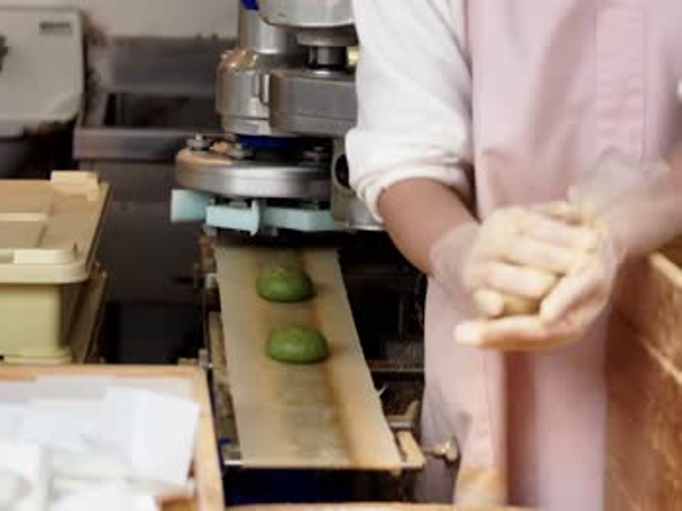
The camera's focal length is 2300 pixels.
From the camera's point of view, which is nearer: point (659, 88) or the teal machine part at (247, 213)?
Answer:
Point (659, 88)
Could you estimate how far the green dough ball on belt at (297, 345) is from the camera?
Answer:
Roughly 219 centimetres
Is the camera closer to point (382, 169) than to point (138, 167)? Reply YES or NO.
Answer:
YES
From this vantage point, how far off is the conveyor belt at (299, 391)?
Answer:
Roughly 212 centimetres
